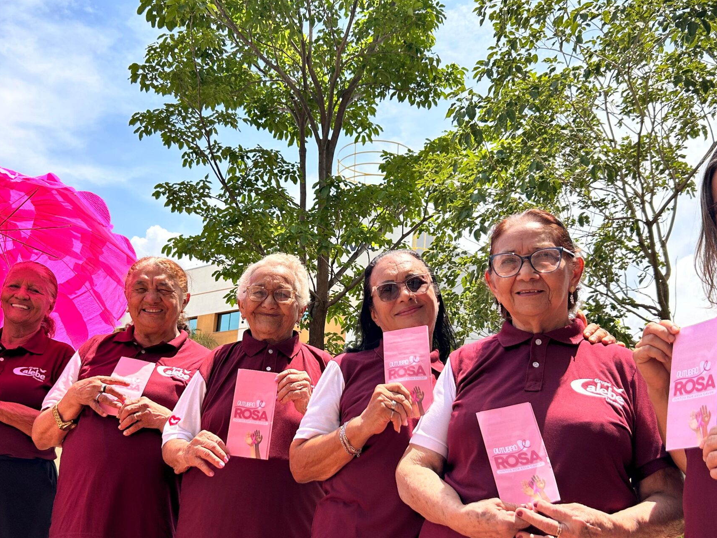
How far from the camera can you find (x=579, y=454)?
2.27 m

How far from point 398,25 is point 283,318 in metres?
6.11

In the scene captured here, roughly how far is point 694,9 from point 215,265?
5802mm

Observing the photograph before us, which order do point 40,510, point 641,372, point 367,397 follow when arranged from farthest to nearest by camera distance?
point 40,510 > point 367,397 > point 641,372

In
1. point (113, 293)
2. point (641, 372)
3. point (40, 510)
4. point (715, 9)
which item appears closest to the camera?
point (641, 372)

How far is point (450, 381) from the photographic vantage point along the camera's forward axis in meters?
2.72

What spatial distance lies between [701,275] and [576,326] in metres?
0.41

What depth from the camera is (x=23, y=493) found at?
3.68m

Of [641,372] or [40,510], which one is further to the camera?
[40,510]

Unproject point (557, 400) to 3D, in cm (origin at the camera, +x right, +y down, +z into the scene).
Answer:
(61, 40, 238)

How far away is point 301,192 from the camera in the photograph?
9.30 meters

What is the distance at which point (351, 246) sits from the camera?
8.82 meters

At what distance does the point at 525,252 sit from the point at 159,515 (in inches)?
80.3

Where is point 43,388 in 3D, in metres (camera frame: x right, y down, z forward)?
(-1.65, 0.62, 3.90)

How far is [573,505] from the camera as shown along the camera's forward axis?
2148mm

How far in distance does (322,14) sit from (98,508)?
6996mm

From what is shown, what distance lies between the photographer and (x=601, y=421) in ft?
7.60

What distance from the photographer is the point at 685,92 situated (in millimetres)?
7601

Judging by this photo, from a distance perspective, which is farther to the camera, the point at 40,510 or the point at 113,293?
the point at 113,293

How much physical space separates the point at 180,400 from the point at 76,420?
583 millimetres

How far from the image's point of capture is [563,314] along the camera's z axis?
2.65 m

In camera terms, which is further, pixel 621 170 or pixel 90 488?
pixel 621 170

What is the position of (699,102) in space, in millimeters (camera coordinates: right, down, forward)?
(3239, -1578, 7636)
